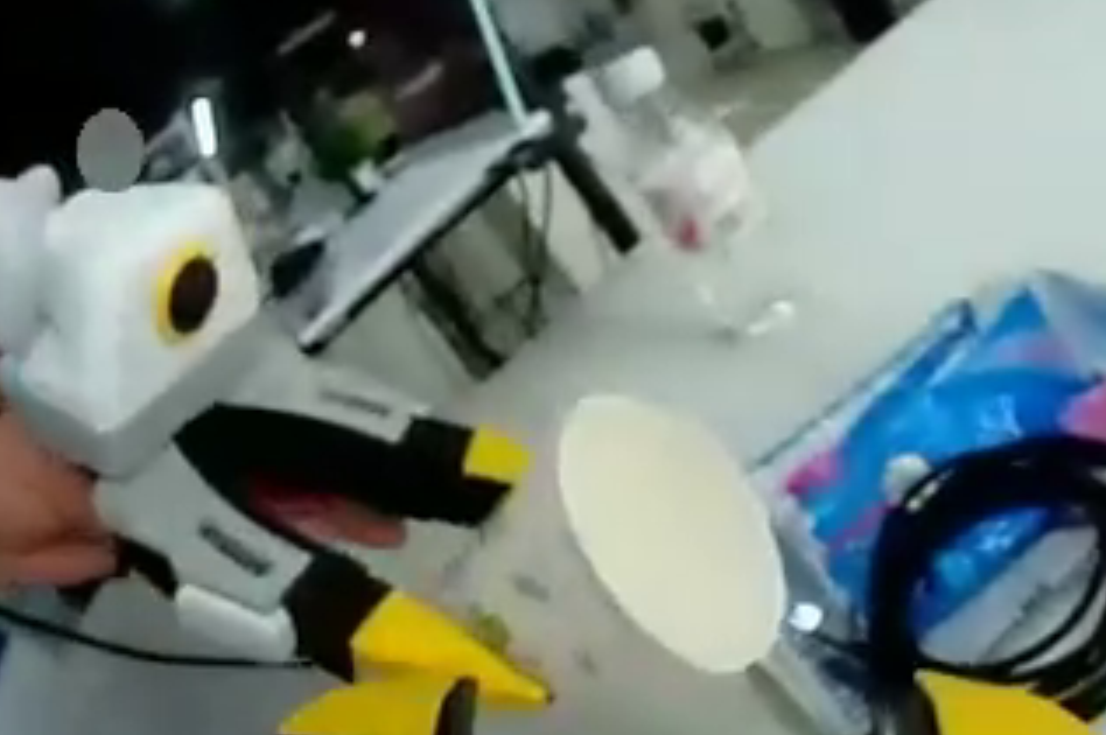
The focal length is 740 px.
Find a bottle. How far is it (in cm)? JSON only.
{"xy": [684, 155], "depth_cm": 38.8}
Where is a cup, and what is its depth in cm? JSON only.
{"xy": [621, 568], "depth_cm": 15.0}
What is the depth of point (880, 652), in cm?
20.7
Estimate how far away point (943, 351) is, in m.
0.303
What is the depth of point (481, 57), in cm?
55.3
